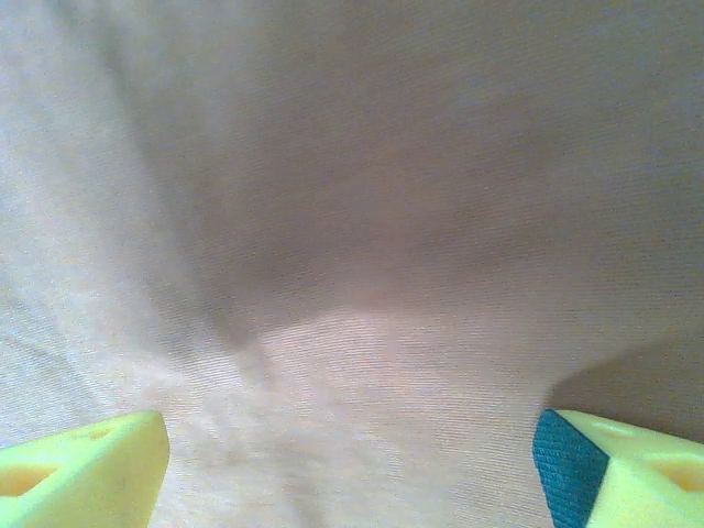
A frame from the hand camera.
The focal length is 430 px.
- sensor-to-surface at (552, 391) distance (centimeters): 9.0
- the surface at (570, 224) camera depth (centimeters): 8.1
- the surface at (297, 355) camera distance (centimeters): 11.0
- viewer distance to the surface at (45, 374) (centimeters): 14.7
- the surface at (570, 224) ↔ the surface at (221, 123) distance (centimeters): 7.8
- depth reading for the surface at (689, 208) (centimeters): 7.4
